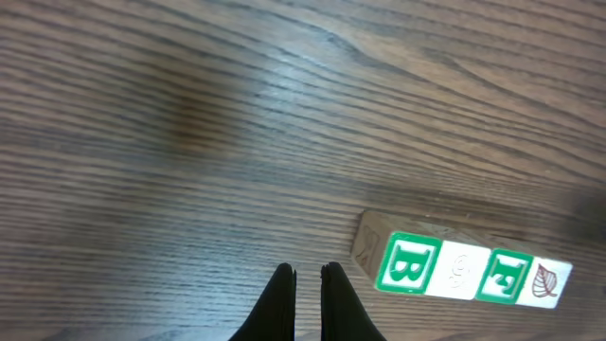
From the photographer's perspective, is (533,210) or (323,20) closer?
(323,20)

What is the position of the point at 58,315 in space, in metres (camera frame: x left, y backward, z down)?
(0.112, -0.139, 0.066)

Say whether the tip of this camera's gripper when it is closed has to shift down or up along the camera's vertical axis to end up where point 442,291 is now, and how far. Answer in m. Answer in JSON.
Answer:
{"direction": "down", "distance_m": 0.026}

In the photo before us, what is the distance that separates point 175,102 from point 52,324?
0.379 feet

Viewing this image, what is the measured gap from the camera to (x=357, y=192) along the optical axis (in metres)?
0.16

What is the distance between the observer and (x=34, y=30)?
11.6 centimetres

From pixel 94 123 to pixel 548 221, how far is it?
26.7cm

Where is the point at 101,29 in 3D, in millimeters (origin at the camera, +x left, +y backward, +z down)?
(81, -121, -56)

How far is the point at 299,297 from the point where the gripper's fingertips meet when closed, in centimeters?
8.1

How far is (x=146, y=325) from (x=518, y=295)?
195 millimetres

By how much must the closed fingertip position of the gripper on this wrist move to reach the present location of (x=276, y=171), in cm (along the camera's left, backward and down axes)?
(1.2, -5.5, -3.3)

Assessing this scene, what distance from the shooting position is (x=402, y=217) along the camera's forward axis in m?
0.17

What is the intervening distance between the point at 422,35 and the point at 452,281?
12.5 cm

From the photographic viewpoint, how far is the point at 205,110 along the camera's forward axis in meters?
0.14

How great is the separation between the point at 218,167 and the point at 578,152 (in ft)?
0.73

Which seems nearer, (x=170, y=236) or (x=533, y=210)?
(x=170, y=236)

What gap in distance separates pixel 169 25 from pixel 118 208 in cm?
8.2

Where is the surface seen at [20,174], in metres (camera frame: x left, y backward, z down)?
(0.116, -0.124, 0.001)

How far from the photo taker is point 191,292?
152 mm

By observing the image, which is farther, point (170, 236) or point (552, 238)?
point (552, 238)

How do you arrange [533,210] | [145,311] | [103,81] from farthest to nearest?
[533,210] > [145,311] > [103,81]

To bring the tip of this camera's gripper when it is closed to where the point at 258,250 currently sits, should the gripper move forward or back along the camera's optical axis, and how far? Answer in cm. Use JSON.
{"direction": "forward", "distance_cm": 6.1}

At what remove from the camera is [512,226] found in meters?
0.20

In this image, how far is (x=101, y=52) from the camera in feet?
0.40

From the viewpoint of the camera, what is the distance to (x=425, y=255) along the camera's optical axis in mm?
145

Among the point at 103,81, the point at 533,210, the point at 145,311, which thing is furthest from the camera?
the point at 533,210

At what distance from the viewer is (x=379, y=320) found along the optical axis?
18.4cm
